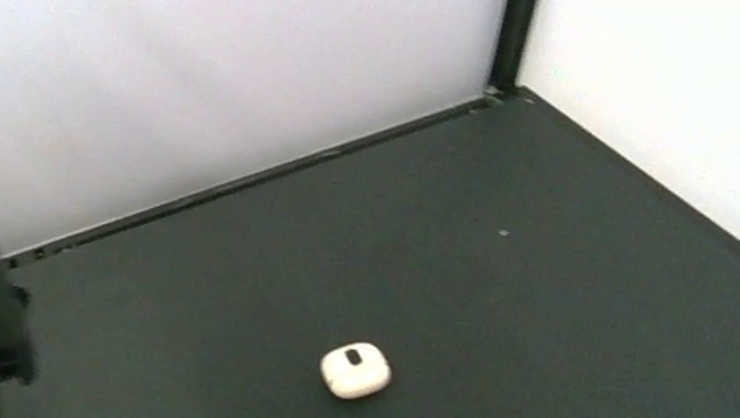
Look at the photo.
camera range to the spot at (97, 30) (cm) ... 64.2
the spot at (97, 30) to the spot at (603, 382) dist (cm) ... 55.6
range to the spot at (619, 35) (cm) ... 82.6
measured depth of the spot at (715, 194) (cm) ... 78.2
